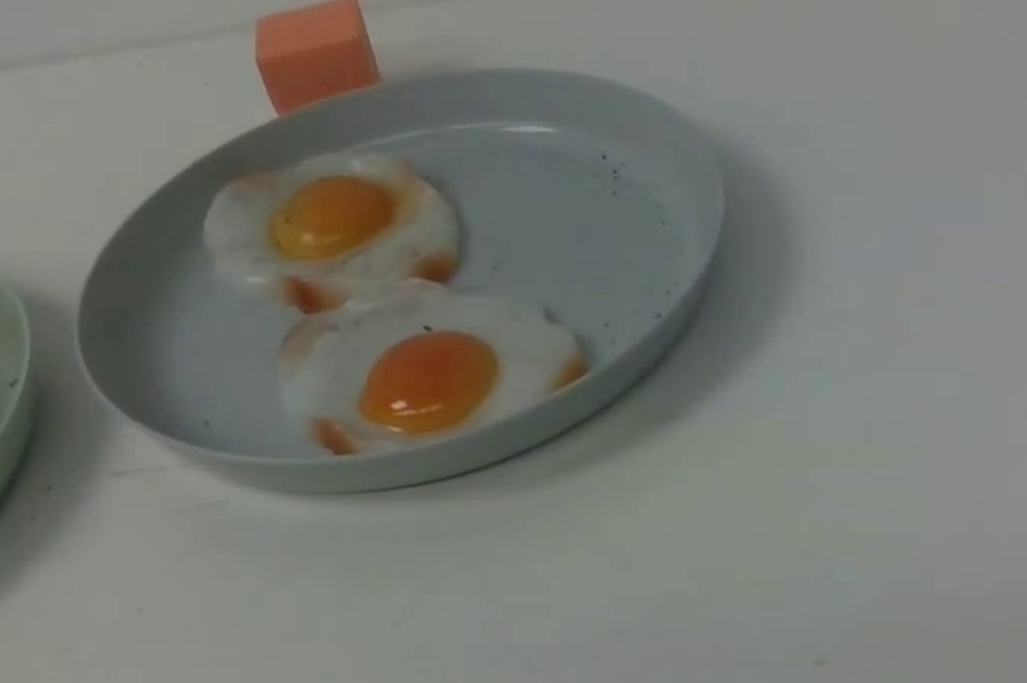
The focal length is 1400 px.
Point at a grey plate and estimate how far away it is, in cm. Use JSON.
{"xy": [569, 166], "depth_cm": 44.0}
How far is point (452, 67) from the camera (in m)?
0.512
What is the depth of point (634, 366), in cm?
35.0
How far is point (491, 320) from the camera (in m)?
0.380
